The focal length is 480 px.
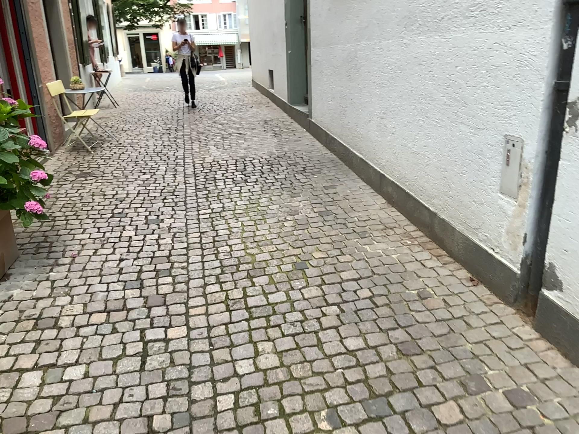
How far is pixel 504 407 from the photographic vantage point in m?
1.77

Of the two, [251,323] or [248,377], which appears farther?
[251,323]

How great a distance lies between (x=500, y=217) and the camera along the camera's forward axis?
240 cm

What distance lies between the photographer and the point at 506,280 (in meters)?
2.37

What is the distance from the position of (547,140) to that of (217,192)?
286cm

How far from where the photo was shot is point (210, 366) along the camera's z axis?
2.11m

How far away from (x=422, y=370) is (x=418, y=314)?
0.42 metres

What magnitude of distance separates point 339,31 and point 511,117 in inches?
114

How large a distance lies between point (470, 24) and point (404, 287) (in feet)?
4.66

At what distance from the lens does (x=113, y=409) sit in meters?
1.88

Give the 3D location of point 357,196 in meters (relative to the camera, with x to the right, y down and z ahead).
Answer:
(0.61, -0.17, 4.05)

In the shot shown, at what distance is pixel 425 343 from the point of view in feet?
7.02

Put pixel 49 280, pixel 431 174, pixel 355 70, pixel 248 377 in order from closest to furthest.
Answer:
pixel 248 377, pixel 49 280, pixel 431 174, pixel 355 70

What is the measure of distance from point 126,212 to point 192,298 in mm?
1536

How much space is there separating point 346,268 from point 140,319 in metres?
1.19

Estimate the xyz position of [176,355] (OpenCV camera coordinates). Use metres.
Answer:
(-0.49, 0.63, 2.19)

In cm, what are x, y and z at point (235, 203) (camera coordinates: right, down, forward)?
(-41, -12, 402)

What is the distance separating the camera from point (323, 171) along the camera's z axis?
4.78 metres

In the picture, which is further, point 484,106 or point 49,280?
point 49,280

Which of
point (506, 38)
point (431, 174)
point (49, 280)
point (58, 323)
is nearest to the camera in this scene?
point (506, 38)

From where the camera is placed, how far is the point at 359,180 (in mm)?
4457

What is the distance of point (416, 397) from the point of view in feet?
6.06

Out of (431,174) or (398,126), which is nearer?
(431,174)
